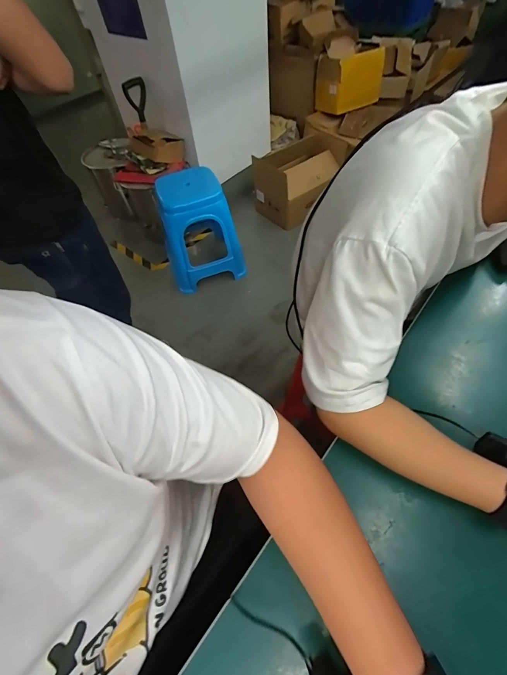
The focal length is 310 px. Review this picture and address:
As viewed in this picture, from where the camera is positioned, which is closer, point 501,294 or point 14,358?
point 14,358

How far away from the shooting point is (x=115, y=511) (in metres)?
0.20

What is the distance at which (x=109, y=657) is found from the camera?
0.990ft

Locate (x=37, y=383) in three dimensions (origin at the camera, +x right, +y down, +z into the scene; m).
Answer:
(-0.109, 0.023, 0.157)

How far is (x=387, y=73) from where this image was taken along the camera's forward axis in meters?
2.04

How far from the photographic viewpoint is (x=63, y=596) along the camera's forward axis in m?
0.18

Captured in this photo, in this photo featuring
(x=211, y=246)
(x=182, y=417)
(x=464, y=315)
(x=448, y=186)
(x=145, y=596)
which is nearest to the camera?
(x=182, y=417)

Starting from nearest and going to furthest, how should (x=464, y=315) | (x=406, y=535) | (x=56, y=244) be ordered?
(x=406, y=535)
(x=464, y=315)
(x=56, y=244)

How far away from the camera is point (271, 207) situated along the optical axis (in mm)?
1831

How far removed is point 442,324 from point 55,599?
609 mm

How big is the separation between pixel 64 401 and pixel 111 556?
4.85 inches

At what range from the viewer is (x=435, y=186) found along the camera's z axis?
0.29 metres

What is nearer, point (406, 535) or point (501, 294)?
point (406, 535)

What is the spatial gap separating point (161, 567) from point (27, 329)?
13.37 inches

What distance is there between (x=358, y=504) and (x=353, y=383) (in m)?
0.16

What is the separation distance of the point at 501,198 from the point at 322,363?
26.6cm

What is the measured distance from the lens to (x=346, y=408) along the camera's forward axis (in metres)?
0.38

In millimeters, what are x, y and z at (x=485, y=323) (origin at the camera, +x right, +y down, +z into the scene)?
(412, -25, 550)

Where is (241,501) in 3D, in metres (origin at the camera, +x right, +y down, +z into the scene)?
(-0.020, 0.275, 0.517)

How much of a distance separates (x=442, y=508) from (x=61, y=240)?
0.87 meters

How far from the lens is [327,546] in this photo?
33.7 centimetres

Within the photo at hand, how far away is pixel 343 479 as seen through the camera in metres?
0.41
